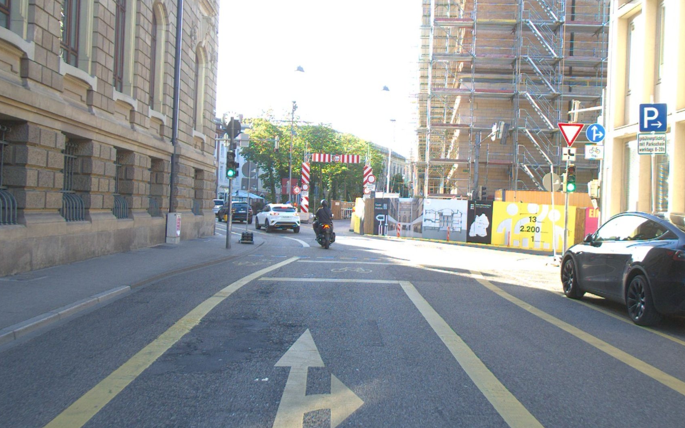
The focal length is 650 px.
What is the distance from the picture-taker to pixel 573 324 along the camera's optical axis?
30.4 ft

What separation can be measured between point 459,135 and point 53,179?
30694 millimetres

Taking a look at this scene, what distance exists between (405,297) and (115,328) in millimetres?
5075

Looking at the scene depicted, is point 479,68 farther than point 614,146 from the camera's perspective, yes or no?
Yes

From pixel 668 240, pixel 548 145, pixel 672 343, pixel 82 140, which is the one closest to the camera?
pixel 672 343

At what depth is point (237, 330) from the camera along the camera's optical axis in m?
8.36

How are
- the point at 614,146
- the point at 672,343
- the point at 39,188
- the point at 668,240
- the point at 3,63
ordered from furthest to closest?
the point at 614,146
the point at 39,188
the point at 3,63
the point at 668,240
the point at 672,343

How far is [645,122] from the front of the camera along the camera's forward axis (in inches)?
555

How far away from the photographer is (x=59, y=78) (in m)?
13.6

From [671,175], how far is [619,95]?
15.1 ft

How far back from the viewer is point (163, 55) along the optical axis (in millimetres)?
22105

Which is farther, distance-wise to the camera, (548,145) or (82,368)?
(548,145)

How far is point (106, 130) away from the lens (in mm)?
15937

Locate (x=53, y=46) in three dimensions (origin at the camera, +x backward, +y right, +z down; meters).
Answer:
(-13.25, -5.82, -3.22)

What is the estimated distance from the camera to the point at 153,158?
815 inches

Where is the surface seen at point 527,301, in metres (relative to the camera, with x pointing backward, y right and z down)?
(-11.54, 3.29, 1.49)

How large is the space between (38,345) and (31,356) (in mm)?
617

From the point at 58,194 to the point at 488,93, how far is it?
97.3 ft

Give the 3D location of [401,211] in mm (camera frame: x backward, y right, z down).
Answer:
(-34225, 3113, -117)

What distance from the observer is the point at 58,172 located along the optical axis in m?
13.7

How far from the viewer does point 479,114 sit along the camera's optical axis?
133 feet

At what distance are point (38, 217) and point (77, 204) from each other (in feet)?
8.34

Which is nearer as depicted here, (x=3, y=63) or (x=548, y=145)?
(x=3, y=63)
